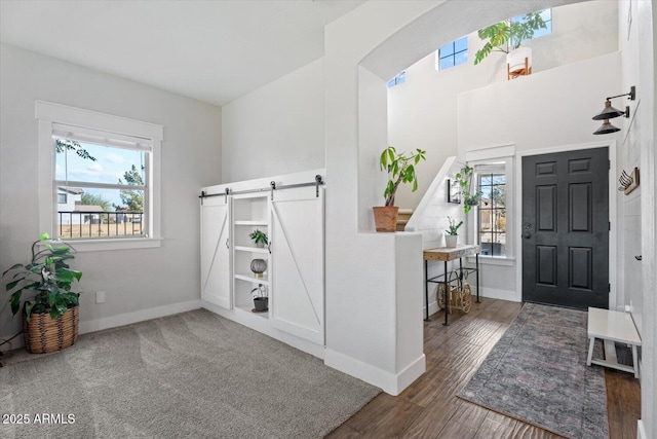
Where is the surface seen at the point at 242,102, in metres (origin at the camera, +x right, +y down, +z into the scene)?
(-1.18, -1.61, 4.33)

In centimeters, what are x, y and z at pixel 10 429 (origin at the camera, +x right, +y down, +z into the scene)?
(-187, 123, 185)

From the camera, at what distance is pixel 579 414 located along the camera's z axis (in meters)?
1.93

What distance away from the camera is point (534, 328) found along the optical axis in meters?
3.43

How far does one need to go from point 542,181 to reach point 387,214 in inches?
129

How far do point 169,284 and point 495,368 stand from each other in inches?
148

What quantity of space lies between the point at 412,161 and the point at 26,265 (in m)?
5.51

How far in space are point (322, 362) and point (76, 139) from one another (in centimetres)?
353

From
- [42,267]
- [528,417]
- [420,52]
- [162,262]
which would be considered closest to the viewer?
[528,417]

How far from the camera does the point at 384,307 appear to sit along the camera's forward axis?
7.30 ft

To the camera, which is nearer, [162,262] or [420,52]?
[420,52]

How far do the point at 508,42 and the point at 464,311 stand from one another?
4.27 m

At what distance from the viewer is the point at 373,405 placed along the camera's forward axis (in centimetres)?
206

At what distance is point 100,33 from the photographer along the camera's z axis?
9.35ft

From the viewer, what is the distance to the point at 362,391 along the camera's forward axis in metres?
2.21

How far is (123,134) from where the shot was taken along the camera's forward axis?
373 cm

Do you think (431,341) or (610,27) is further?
(610,27)

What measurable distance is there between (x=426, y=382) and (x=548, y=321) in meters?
2.25

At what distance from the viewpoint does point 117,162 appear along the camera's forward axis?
382 cm

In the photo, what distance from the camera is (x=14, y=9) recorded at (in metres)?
2.54

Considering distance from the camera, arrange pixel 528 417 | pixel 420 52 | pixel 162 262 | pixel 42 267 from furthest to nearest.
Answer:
pixel 162 262, pixel 42 267, pixel 420 52, pixel 528 417

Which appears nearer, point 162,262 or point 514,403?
point 514,403

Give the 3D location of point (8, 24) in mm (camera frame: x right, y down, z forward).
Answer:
(-2749, -1677, 2707)
